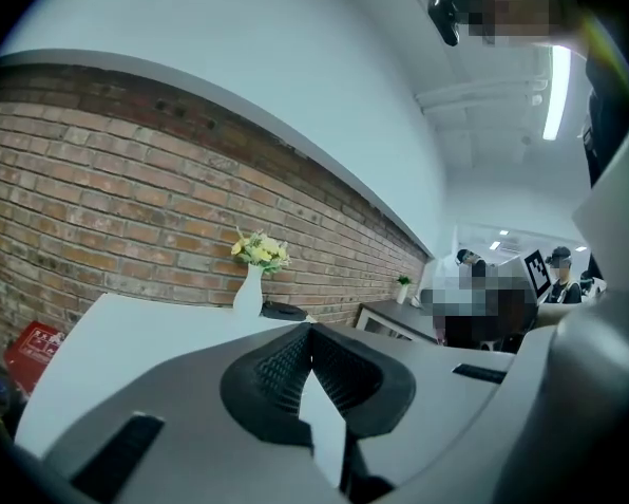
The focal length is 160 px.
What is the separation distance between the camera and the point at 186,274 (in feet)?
1.452

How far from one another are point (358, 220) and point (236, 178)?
2.347 feet

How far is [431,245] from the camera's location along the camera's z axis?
1.834 meters

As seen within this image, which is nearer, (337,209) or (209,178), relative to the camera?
(209,178)

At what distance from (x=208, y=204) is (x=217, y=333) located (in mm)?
407

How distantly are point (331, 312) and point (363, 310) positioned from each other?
323 mm

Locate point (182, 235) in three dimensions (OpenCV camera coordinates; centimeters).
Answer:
(-42.3, -5.2, 41.6)

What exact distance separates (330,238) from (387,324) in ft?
2.310

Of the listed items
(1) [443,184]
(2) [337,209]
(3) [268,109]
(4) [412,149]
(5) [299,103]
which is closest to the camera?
(3) [268,109]

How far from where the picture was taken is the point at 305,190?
2.227ft

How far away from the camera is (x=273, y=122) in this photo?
418mm

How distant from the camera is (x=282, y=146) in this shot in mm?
565

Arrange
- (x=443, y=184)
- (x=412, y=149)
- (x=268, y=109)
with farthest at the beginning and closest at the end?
(x=443, y=184)
(x=412, y=149)
(x=268, y=109)

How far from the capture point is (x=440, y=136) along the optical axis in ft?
5.577

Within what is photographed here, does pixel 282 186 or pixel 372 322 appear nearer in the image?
pixel 282 186

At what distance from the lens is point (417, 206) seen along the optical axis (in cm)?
124.6

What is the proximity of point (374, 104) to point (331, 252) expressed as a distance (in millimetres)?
881

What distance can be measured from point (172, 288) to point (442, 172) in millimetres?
3094

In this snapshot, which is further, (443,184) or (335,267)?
(443,184)

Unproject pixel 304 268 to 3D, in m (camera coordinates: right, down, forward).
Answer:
(-0.048, 0.081, 0.759)

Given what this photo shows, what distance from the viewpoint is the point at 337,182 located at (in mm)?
787

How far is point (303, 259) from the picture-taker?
2.447ft

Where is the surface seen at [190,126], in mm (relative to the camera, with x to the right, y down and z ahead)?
(-399, -407, 346)
